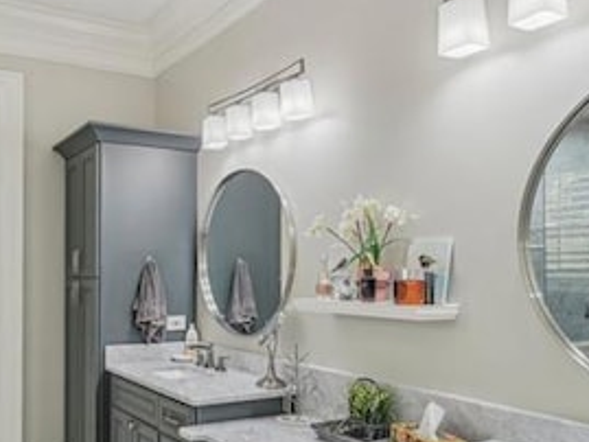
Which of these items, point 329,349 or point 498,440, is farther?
point 329,349

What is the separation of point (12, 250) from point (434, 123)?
248 centimetres

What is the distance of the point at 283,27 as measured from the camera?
3029 millimetres

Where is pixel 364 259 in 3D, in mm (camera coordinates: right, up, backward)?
(232, -142, -2375)

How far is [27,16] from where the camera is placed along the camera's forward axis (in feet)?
12.0

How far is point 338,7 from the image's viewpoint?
2.72m

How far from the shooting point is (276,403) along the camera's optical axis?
269 cm

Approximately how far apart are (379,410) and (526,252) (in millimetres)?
724

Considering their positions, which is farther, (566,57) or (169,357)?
(169,357)

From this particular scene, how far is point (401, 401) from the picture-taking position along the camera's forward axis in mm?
2311

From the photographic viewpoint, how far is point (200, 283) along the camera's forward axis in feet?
11.6

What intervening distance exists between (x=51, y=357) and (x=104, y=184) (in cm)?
119

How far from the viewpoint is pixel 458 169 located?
220 cm

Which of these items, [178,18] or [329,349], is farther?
[178,18]

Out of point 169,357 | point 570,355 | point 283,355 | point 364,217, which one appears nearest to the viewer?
point 570,355

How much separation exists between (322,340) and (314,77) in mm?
1107

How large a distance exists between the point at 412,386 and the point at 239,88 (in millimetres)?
1764

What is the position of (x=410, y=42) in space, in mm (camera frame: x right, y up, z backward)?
(381, 616, -2398)

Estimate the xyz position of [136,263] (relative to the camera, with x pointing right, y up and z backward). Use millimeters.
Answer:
(-860, -233, -3383)

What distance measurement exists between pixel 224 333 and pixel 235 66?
1.39 metres

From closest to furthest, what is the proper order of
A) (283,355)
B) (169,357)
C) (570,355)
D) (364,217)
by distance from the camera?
(570,355) < (364,217) < (283,355) < (169,357)

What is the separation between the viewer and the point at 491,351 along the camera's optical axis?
2066 millimetres

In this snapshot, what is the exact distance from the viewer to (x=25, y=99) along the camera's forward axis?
369cm
